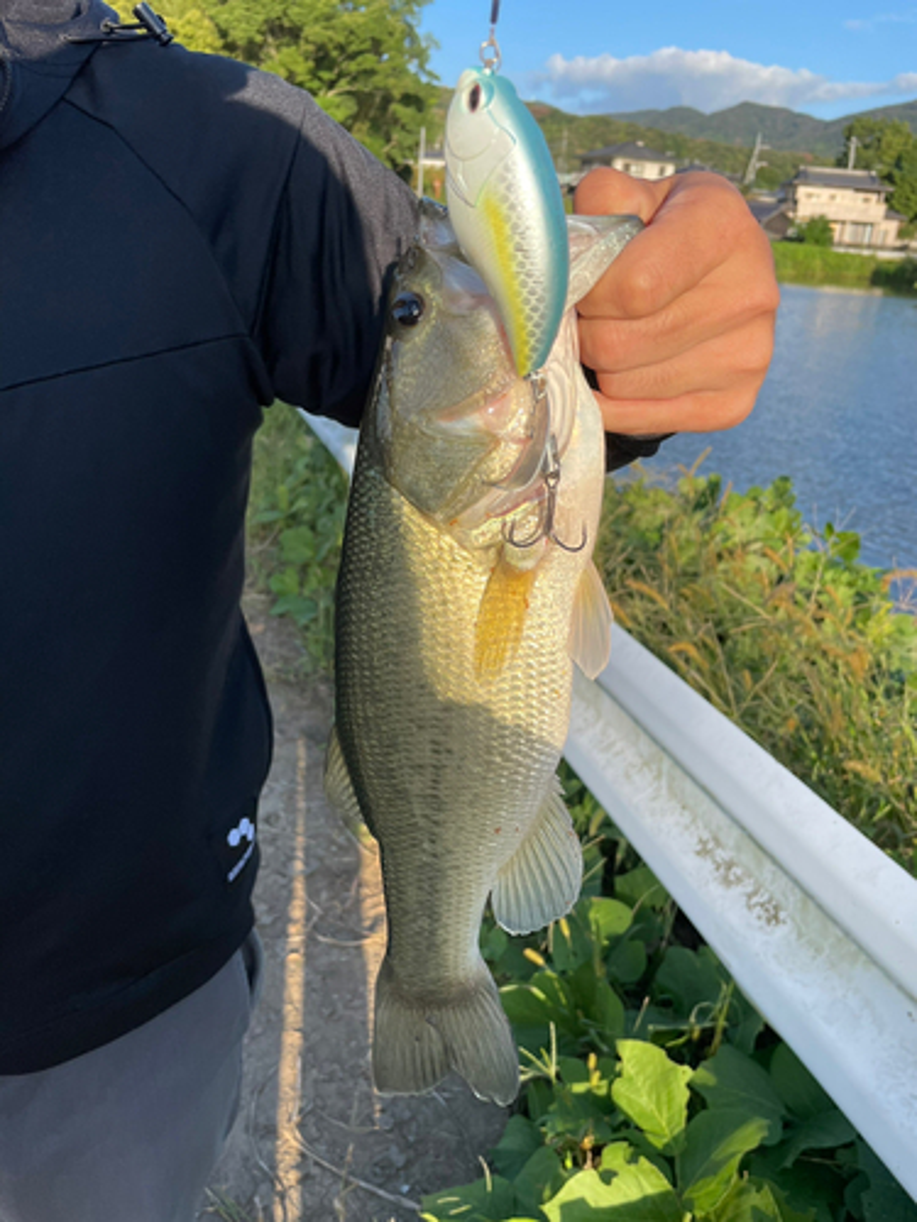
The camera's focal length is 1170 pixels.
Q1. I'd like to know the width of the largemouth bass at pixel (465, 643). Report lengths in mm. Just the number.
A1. 103

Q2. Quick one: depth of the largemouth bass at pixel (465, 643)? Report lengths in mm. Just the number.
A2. 449

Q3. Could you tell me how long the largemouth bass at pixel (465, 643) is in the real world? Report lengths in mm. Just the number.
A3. 340

